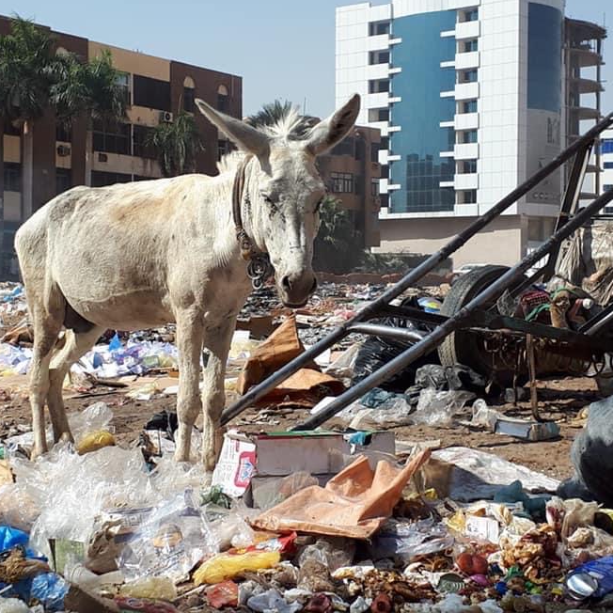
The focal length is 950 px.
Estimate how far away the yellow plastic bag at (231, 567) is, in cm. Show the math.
Edges: (192, 576), (280, 554)
Actual size ≈ 39.2 cm
Size in the image = √((280 - 192)² + (576 - 554)²) = 91 px
Distance = focal length × actual size / size in the image = 950 × 39.2 / 91 = 409.2 cm
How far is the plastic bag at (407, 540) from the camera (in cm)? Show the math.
Edges: (371, 543), (454, 541)
Actual size ≈ 38.1 cm
Size in the image = √((454 - 371)² + (543 - 541)²) = 83 px
Distance = focal length × actual size / size in the image = 950 × 38.1 / 83 = 436.1 cm
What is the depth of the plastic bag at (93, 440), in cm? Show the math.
Edges: (75, 447), (114, 435)
Actual size ≈ 27.4 cm
Size in the image = √((114 - 75)² + (447 - 435)²) = 41 px
Distance = focal length × actual size / size in the image = 950 × 27.4 / 41 = 634.9 cm
